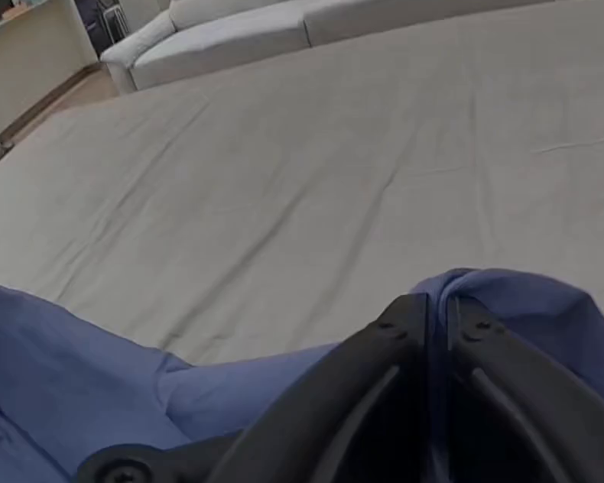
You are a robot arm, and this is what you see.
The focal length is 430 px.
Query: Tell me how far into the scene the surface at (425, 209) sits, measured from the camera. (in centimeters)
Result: 44.9 centimeters.
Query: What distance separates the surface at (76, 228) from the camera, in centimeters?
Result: 70.8 centimeters.
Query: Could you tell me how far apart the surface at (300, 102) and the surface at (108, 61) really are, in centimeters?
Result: 209.7 centimeters.
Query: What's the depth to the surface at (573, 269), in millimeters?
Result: 322 millimeters.
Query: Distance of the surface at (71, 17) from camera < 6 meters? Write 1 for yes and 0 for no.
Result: 1
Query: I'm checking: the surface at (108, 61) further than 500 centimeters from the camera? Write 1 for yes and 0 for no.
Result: 0
